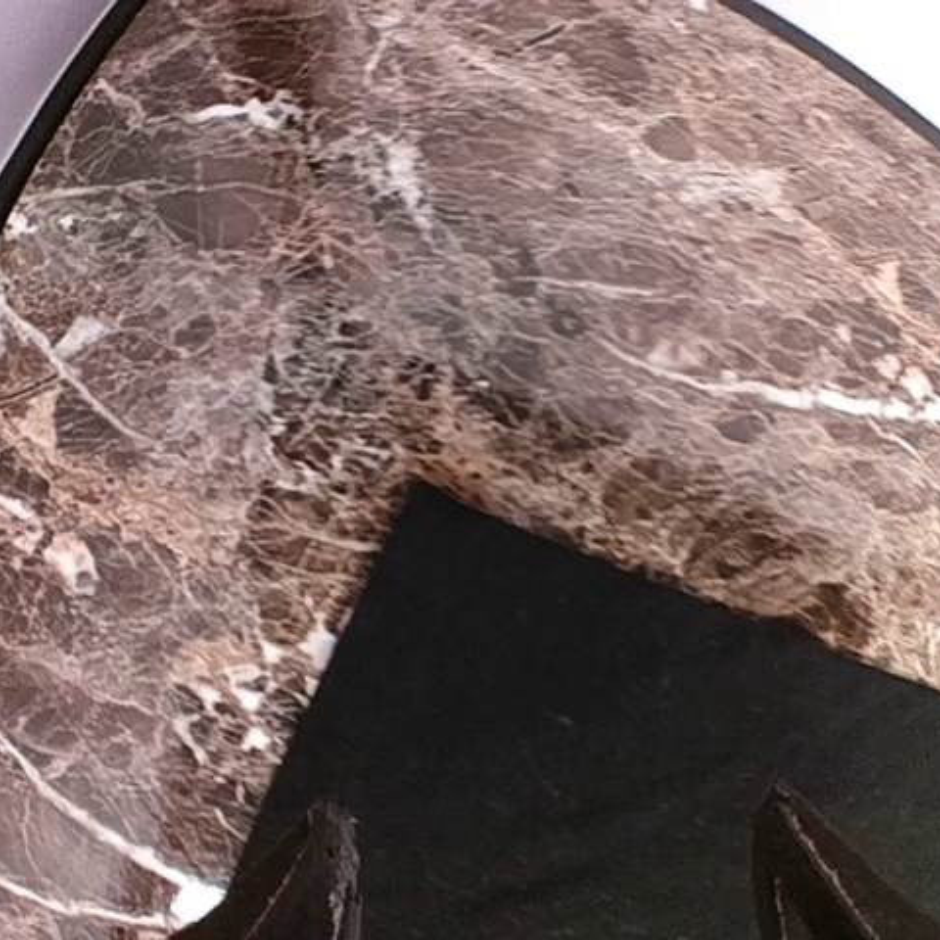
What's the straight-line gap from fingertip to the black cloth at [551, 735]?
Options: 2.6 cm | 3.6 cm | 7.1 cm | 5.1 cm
7.1 cm
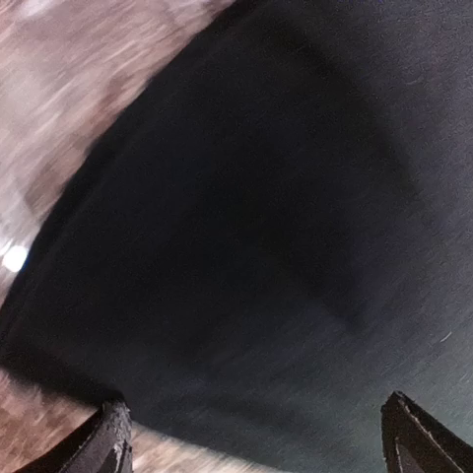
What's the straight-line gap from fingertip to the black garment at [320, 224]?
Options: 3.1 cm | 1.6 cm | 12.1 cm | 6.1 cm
6.1 cm
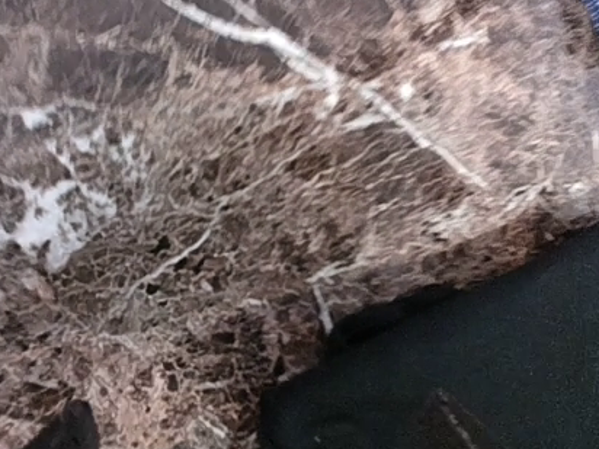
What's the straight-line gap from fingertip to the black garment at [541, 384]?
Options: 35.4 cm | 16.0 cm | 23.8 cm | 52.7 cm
16.0 cm
